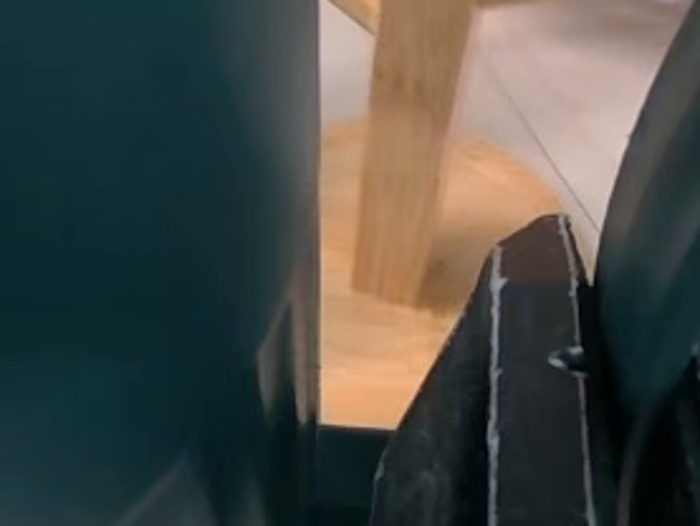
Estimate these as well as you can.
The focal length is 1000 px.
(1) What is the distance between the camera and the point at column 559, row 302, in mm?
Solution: Close to 74 mm.
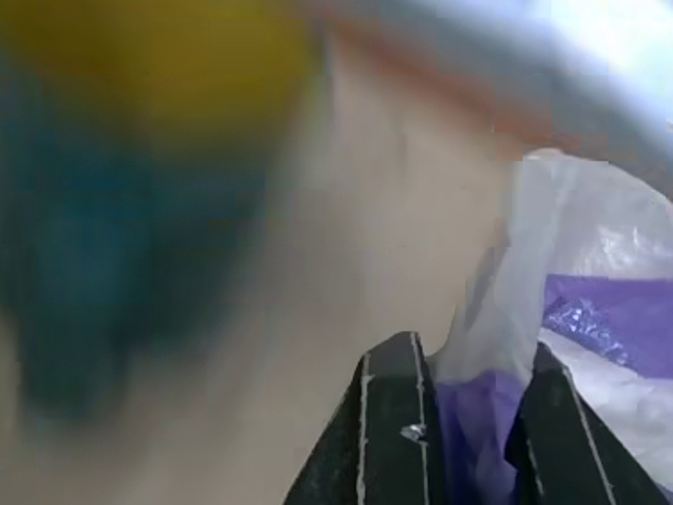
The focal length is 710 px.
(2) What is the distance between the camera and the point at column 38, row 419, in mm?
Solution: Close to 170 mm.
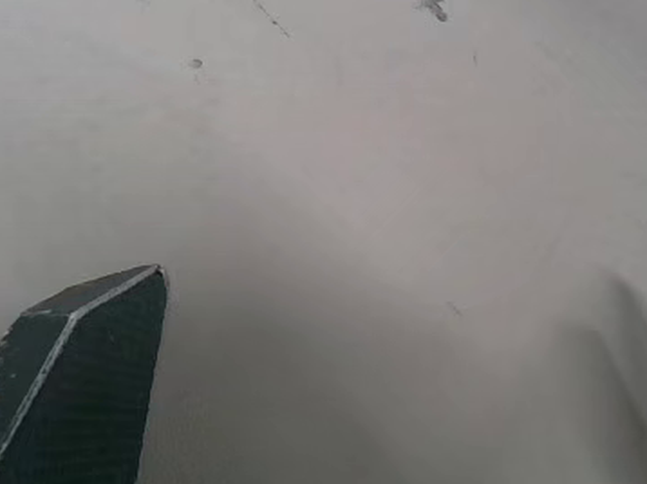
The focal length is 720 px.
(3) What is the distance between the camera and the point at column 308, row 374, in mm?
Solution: Close to 102 mm.
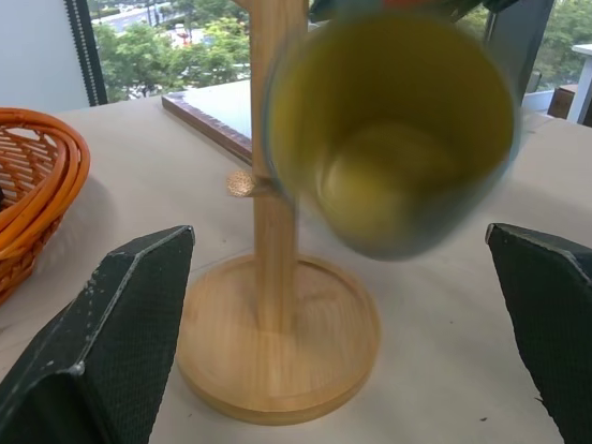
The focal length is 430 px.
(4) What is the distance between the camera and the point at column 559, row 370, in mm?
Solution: Close to 74 mm.
